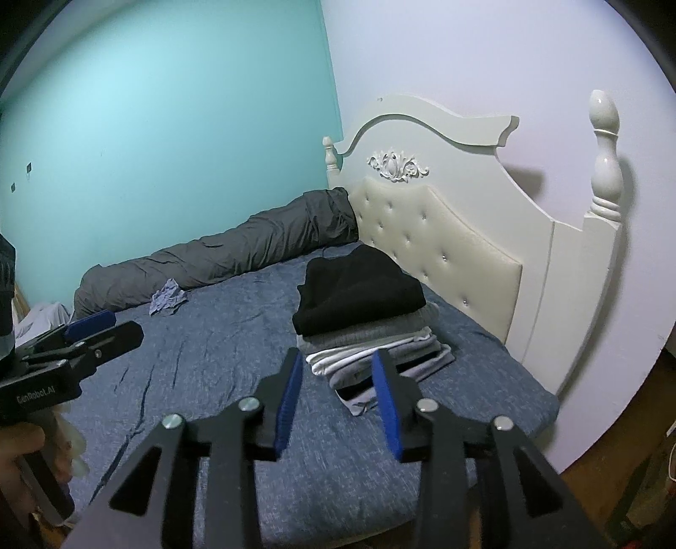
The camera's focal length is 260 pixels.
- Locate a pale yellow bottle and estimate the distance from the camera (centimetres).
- The camera can't see the pale yellow bottle from here.
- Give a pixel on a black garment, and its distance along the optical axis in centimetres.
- 359,292, 45.2 centimeters
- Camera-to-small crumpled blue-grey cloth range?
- 103.7 centimeters
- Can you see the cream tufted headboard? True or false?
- True
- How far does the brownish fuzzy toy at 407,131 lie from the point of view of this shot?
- I can't answer that: there isn't a brownish fuzzy toy in the photo.
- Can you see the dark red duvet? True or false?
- False
